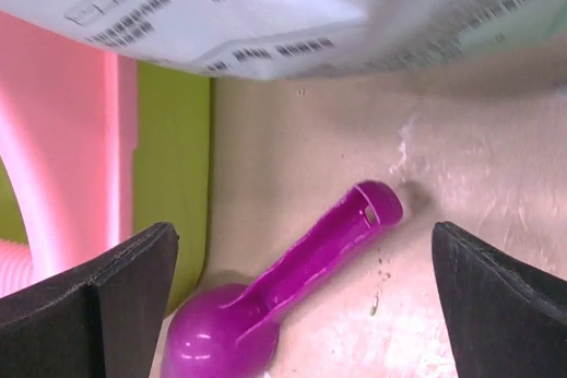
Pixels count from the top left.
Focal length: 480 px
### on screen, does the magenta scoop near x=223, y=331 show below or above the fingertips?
Below.

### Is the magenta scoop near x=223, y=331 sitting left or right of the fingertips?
Left.

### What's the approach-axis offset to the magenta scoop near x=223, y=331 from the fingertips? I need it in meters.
0.015m.

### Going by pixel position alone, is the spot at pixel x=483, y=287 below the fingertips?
Yes.

